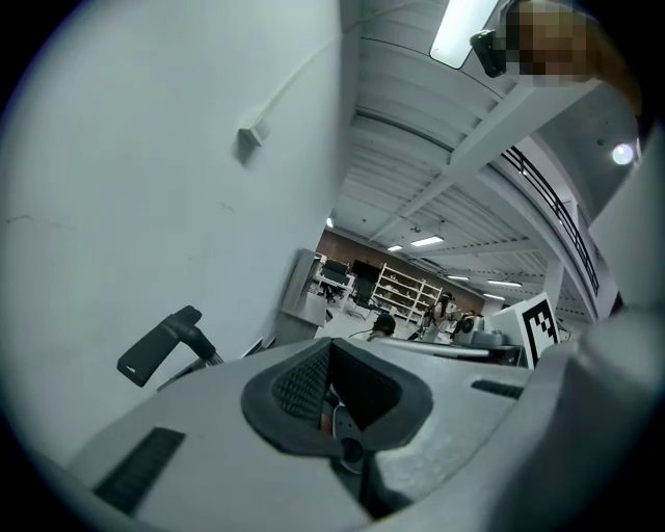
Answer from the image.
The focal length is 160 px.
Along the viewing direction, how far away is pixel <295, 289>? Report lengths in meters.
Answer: ~1.39 m.
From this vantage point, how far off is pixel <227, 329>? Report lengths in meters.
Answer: ~0.71 m.
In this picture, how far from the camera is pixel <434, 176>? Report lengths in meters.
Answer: ~1.67 m.
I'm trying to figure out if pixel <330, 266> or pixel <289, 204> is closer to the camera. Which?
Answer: Pixel <289, 204>.
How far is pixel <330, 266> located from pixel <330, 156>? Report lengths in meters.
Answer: ~2.83 m.
